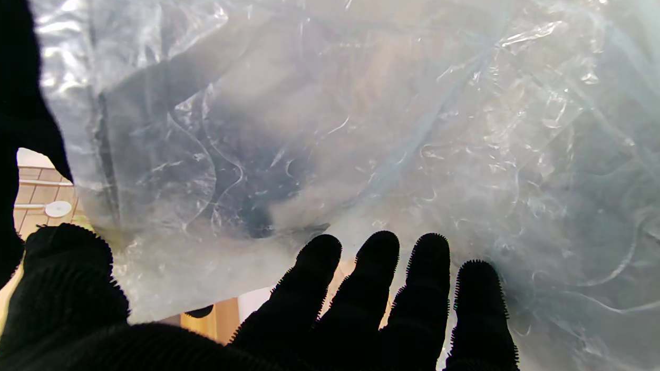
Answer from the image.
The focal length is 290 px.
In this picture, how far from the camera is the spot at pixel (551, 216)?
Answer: 0.112 m.
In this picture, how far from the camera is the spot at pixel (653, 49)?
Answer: 0.084 m.
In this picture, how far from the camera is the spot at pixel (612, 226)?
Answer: 0.094 m.
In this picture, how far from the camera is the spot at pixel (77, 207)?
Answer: 0.427 m.
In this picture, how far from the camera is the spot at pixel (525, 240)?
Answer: 0.119 m.
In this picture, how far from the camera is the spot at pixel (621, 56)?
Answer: 0.091 m.
